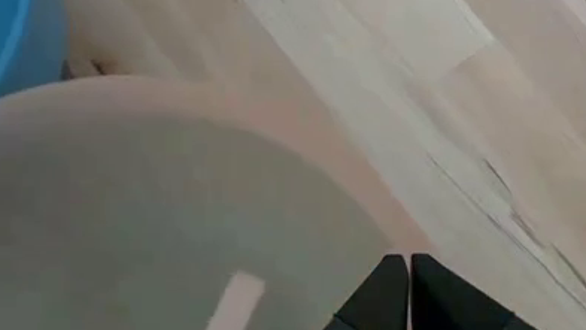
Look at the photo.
Looking at this photo, is the surface at column 579, row 47 or the surface at column 349, row 311 farther from where the picture was taken?

surface at column 579, row 47

Depth to the surface at column 370, row 123, please. [inches] Digits only.

8.5

depth from camera for the surface at column 146, row 57
[inches] Digits only.

8.9

From the camera, how far is the surface at column 424, row 173 in inches? Digits only.

8.3

does the surface at column 327, row 93 exceed 4 in in distance from the camera

yes

Give me the range from the camera to the surface at column 573, row 170. [inches] Digits only.

8.2

So how far is the surface at column 579, row 47 from the surface at column 327, row 93 in inches? Digits only.

5.0

